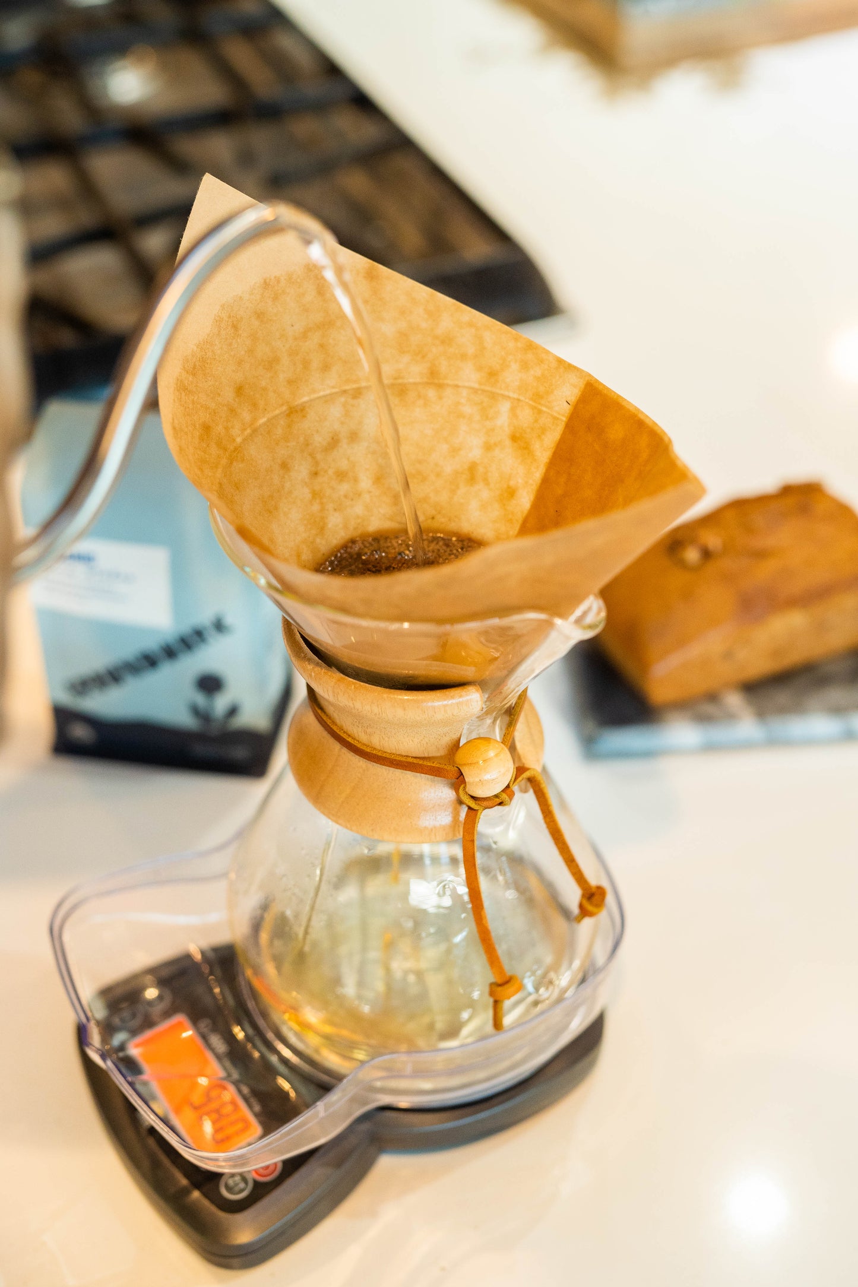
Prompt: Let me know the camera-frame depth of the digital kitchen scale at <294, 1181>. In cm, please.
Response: 52.2 cm

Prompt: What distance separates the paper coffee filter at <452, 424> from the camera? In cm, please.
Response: 52.3 cm

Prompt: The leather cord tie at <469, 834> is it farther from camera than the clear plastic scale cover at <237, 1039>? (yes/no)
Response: no

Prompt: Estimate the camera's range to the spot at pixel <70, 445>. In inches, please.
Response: 23.6 in

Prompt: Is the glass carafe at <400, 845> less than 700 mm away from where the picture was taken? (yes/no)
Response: yes

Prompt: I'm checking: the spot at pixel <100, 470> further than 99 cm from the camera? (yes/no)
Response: no

